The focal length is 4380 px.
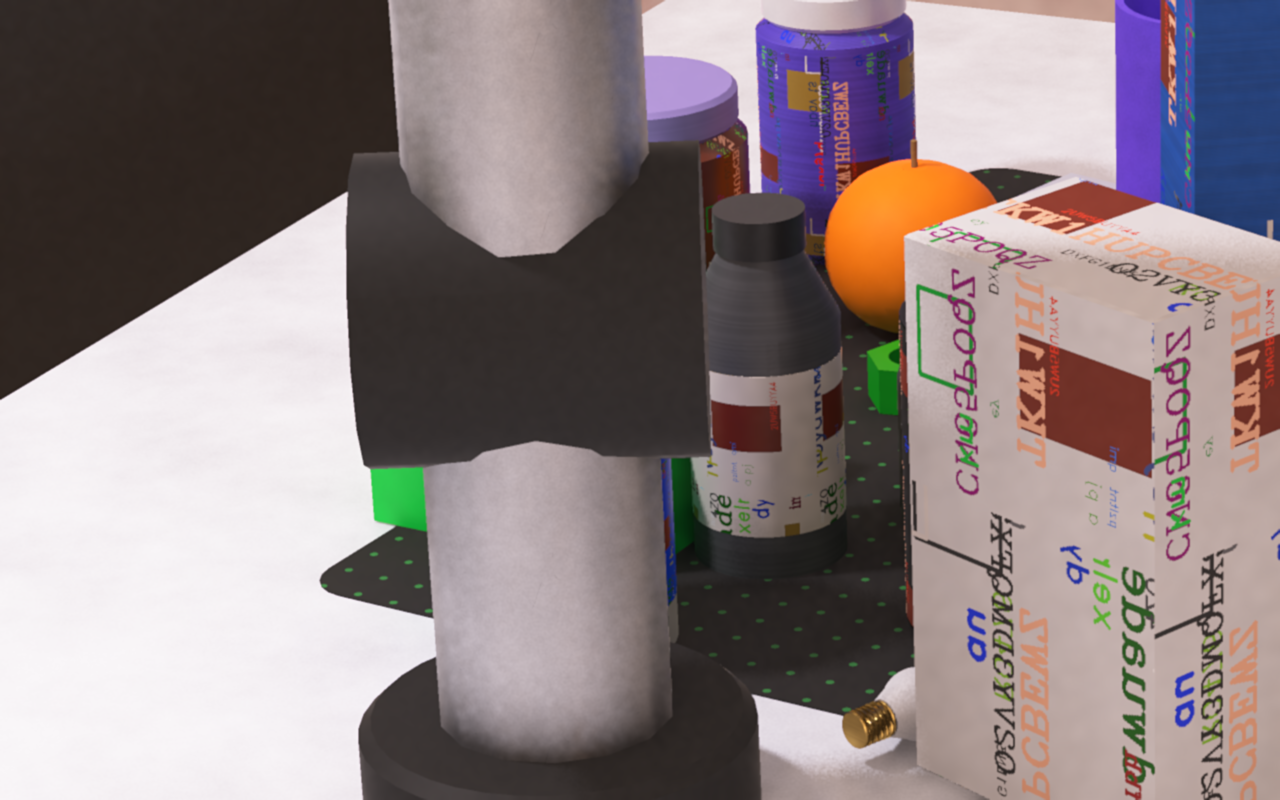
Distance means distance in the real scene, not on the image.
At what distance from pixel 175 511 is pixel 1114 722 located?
0.409 m

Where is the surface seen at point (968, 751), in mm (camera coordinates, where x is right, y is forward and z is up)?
(96, 1278, -103)

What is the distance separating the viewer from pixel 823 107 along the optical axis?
166.6cm

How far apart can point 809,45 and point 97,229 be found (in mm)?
378

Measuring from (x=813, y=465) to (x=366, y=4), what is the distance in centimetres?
69.7

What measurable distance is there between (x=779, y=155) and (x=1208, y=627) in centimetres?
50.7

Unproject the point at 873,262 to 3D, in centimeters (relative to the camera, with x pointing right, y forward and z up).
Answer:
(8.5, 159.2, 5.0)

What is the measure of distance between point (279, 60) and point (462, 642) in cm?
80.2

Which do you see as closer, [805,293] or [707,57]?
[805,293]

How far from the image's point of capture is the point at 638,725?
48.95 inches

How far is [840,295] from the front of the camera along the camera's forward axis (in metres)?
1.615

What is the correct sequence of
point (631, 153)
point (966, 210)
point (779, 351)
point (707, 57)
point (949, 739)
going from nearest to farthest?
point (631, 153) → point (949, 739) → point (779, 351) → point (966, 210) → point (707, 57)

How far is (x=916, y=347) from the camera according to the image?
1.245 metres

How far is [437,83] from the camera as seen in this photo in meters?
1.167

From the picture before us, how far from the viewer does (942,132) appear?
6.036ft

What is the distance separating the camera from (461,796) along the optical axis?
1.223m

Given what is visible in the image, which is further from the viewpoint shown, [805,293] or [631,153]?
[805,293]

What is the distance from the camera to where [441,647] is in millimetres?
1247

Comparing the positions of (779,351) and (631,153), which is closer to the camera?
(631,153)

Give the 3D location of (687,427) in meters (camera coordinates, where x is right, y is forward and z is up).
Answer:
(0.013, 1.194, -0.007)

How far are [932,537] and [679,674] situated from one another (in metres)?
0.086

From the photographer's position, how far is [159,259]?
6.334ft

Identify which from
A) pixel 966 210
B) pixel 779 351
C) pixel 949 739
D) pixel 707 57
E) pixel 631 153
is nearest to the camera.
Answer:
pixel 631 153
